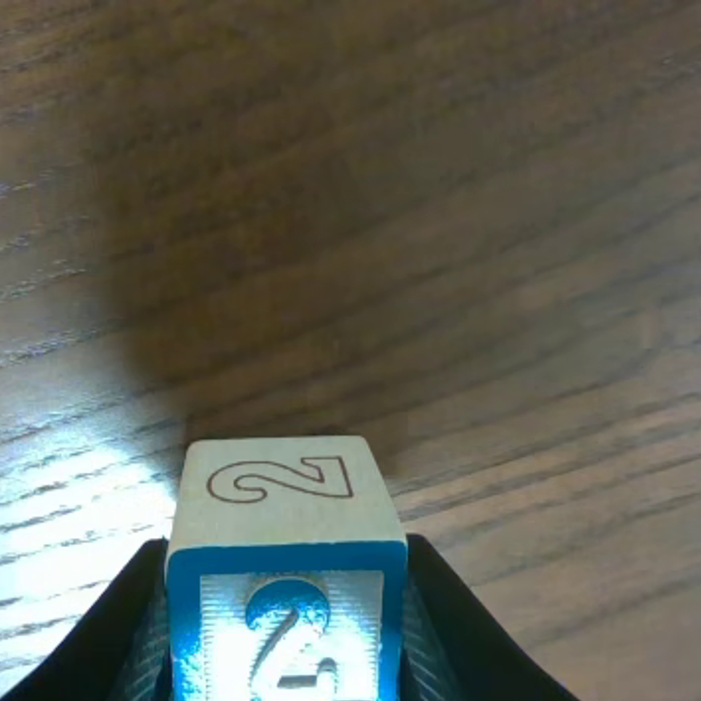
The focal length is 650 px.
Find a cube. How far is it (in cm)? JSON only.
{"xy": [288, 553], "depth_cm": 7.5}
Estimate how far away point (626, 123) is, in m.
0.09
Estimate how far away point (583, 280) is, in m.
0.10
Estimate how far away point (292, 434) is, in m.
0.10
